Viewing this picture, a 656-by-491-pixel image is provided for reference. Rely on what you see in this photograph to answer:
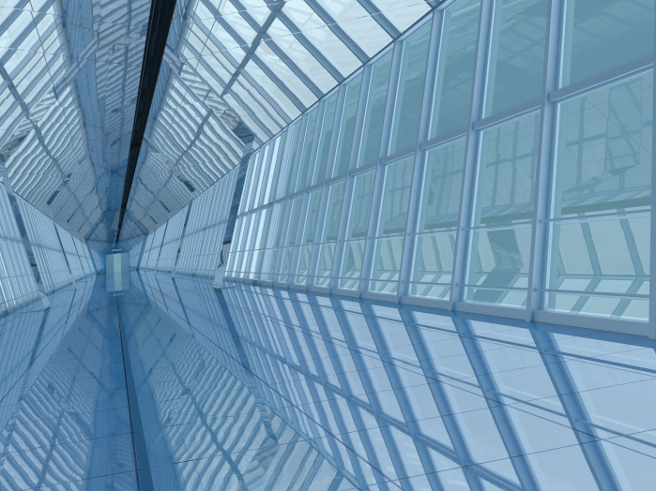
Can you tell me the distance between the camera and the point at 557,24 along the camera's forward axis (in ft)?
29.0

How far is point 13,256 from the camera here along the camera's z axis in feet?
75.2

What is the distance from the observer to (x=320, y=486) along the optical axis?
383cm

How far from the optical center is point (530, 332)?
25.7 ft

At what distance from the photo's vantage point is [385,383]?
6.07 m

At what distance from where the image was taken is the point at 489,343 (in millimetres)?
7424

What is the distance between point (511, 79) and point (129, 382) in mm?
32896

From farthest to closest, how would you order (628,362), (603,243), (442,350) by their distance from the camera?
(603,243), (442,350), (628,362)

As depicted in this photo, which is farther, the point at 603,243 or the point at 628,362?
the point at 603,243

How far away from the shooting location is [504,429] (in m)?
4.43

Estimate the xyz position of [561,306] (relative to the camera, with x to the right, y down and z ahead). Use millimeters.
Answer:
(9953, 2395, 36627)

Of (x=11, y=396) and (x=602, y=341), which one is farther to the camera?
(x=11, y=396)

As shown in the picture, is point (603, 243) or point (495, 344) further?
point (603, 243)

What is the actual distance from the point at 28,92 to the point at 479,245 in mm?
22558

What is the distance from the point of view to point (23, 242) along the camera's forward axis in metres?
23.2

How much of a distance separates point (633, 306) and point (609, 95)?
1019cm

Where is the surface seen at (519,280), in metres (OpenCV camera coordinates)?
(7.79, 1.28, 34.61)

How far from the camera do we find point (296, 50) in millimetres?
12809

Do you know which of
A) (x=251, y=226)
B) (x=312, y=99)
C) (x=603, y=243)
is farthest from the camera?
(x=603, y=243)

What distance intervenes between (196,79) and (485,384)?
852 cm

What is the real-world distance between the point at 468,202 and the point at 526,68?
29741 millimetres

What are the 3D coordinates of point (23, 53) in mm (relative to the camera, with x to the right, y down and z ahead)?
(-4219, -2545, 10728)

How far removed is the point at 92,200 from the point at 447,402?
34.2 meters
